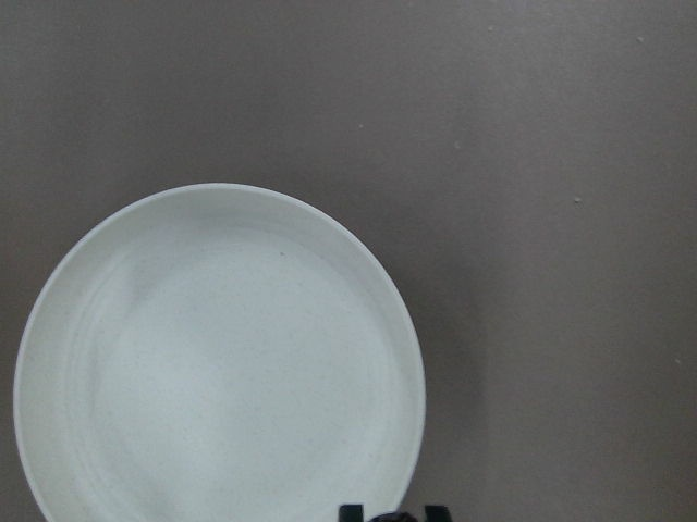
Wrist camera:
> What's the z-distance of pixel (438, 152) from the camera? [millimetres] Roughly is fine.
264 millimeters or so.
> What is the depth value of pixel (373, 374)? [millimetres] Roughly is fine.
The camera is 246 millimeters from pixel (373, 374).
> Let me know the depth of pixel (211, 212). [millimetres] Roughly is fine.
251 millimeters from the camera.
